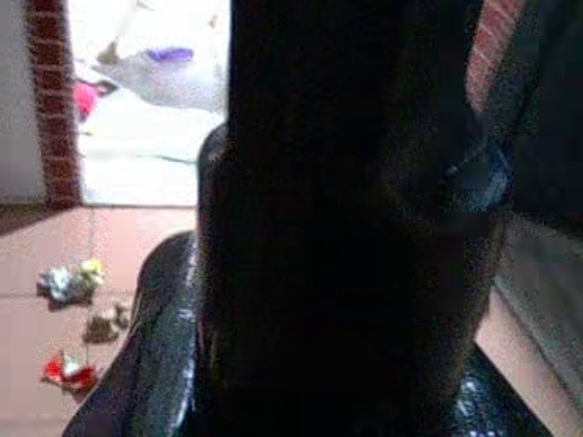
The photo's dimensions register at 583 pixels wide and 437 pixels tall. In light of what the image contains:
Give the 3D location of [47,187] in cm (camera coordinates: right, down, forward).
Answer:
(-49.5, -6.3, 128.1)

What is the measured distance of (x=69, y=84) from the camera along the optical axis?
3.845 feet

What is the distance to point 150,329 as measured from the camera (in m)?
0.068

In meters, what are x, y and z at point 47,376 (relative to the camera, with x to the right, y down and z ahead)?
(-0.379, 0.245, 0.963)

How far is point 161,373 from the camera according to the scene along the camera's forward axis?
6.3 cm

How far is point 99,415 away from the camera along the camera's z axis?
60 mm

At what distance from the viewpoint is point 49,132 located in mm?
1215

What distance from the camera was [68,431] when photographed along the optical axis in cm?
6.2

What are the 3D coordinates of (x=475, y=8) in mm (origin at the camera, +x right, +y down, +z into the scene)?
(16, -18, 59)

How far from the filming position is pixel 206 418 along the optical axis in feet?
0.200

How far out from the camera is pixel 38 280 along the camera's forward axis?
44.28 inches

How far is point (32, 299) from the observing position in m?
1.088
